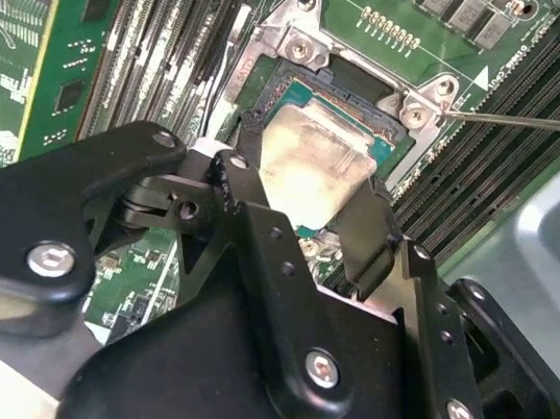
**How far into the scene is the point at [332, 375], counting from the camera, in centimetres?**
roughly 6 cm

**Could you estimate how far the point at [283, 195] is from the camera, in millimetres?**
roughly 153 mm

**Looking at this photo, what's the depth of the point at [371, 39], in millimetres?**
roughly 131 mm

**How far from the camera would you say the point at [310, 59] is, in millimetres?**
roughly 130 mm

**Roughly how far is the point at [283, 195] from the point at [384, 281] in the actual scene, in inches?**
roughly 2 in

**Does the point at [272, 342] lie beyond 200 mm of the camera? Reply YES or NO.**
NO

